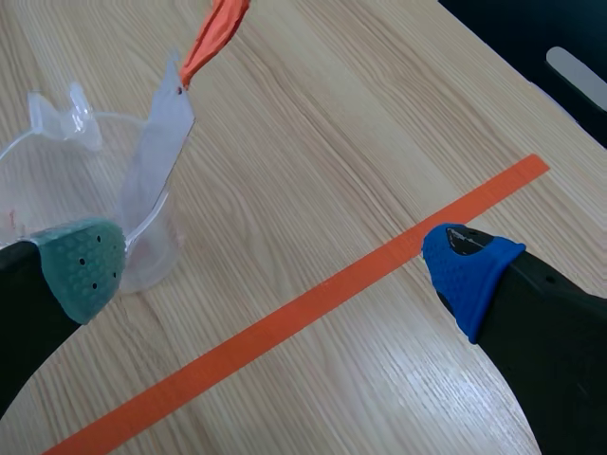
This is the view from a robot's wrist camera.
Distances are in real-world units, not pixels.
1. How far is pixel x=519, y=332 to pixel x=347, y=49? Answer in a sentence.
The segment joining pixel x=519, y=332 and pixel x=347, y=49 has a length of 35.3 cm.
2. Pixel x=467, y=98: less than 17 cm from camera? (yes/no)
no
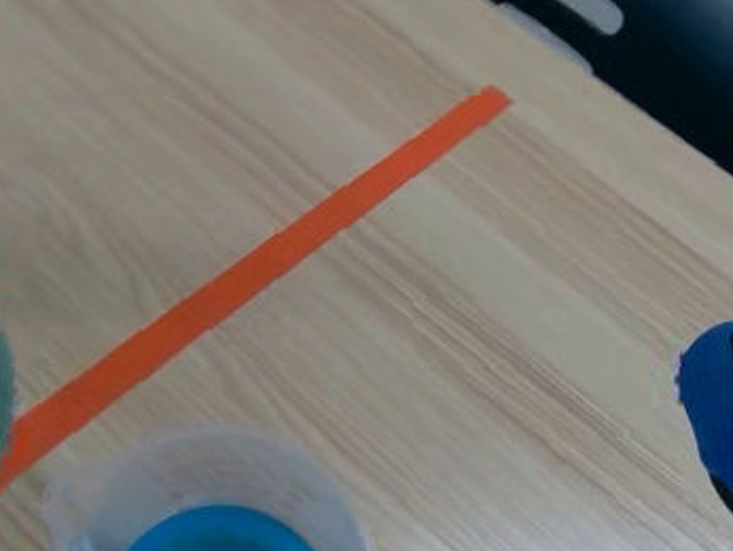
3. How far is pixel x=685, y=47 to pixel x=77, y=547? Answer in a sentence.
The segment joining pixel x=685, y=47 and pixel x=77, y=547 has a length of 56.3 cm.
4. Pixel x=106, y=397: less than 20 cm from camera? (yes/no)
no
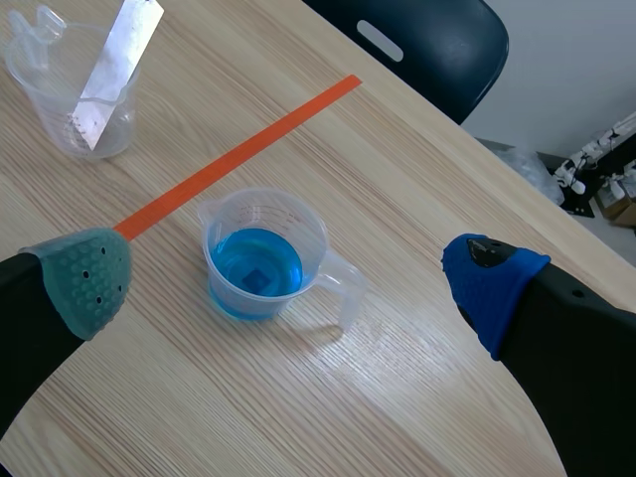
5. How far is pixel x=425, y=116 to pixel x=150, y=186? Answer in a sentence.
The segment joining pixel x=425, y=116 and pixel x=150, y=186 has a length of 38.5 cm.
6. Pixel x=150, y=186: less than 20 cm from camera? (yes/no)
no
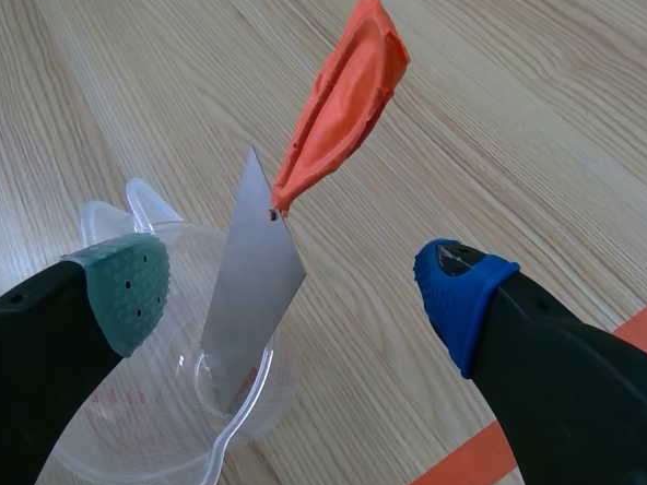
7. How far is pixel x=278, y=97 to pixel x=245, y=117? Answer in a sentence.
The segment joining pixel x=278, y=97 and pixel x=245, y=117 has a length of 2.7 cm.
8. Pixel x=278, y=97: less than 80 cm from camera? (yes/no)
yes
